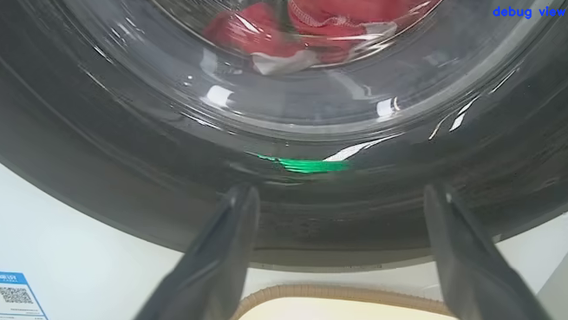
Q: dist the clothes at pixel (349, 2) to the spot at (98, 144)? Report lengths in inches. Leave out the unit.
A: 8.3
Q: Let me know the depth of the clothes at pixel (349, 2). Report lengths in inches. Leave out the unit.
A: 13.0
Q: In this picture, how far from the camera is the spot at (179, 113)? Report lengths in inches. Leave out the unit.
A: 11.6
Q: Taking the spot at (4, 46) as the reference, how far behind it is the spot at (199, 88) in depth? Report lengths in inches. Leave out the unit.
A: 2.4
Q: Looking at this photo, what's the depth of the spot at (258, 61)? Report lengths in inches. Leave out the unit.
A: 13.2
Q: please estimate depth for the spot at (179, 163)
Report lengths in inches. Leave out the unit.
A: 11.3
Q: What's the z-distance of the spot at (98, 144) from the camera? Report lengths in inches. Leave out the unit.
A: 10.8
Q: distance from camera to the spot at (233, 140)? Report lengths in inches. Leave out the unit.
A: 11.6
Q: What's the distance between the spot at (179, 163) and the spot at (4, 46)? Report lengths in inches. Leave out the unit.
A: 4.6
